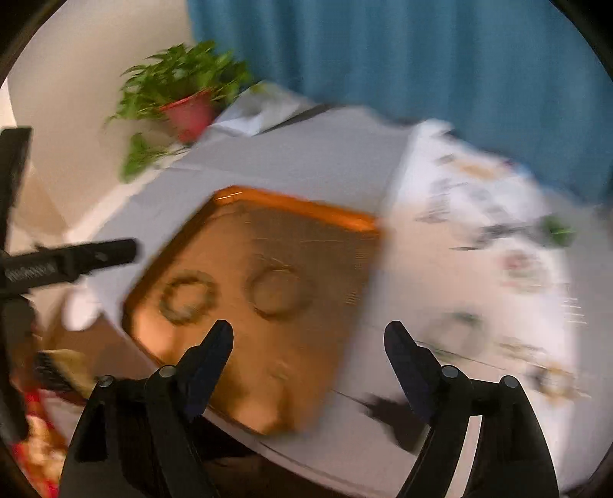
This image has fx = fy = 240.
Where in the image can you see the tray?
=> (291, 238)
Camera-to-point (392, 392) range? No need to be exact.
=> 15 cm
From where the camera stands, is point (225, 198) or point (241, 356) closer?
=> point (241, 356)
